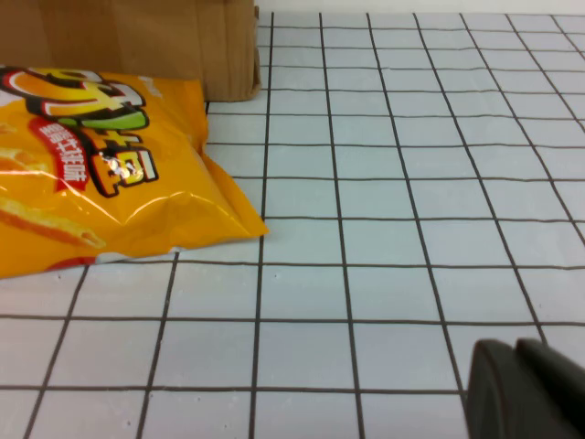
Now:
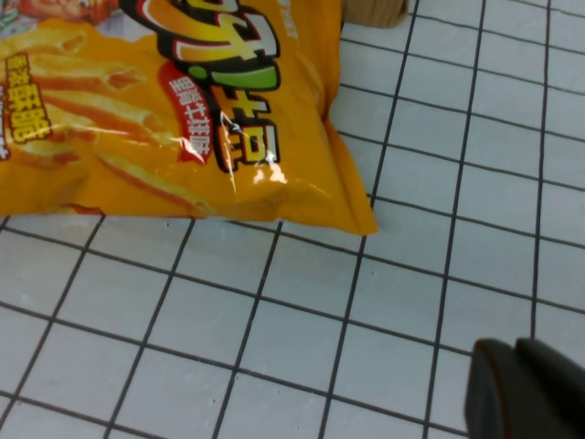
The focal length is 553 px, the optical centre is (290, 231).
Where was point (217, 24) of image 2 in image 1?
[82, 87]
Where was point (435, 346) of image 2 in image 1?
[349, 322]
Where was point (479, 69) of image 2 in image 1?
[333, 115]
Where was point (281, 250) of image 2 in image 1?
[180, 274]
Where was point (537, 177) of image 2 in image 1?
[403, 178]
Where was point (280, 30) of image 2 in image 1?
[144, 92]
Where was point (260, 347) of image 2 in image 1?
[172, 363]
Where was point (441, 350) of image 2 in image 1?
[355, 325]
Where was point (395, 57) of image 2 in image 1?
[259, 118]
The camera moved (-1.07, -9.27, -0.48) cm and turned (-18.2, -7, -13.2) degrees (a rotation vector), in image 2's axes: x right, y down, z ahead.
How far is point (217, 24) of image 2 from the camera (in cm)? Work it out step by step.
Same point in image 1: (82, 87)
Lens distortion: small
Without the rotation = (82, 87) rotated by (18.2, 7, 13.2) degrees = (193, -159)
Parallax in y = -159 - 24 = -183 px
Pixels from centre = -159 - 231 = -390 px
Depth = (focal length * move down - pixels from centre * move ahead) / parallax = (553 * (-9.27) - (-390) * (-0.48)) / (-183) = (-5126.31 - 187.2) / (-183) = -5313.51 / (-183) = 29.0 cm
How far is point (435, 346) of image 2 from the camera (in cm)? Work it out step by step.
Same point in image 1: (349, 322)
Lens distortion: small
Without the rotation = (349, 322) rotated by (18.2, 7, 13.2) degrees = (416, 166)
Parallax in y = 166 - 346 = -180 px
Pixels from centre = 166 - 231 = -65 px
Depth = (focal length * move down - pixels from centre * move ahead) / parallax = (553 * (-9.27) - (-65) * (-0.48)) / (-180) = (-5126.31 - 31.2) / (-180) = -5157.51 / (-180) = 28.7 cm
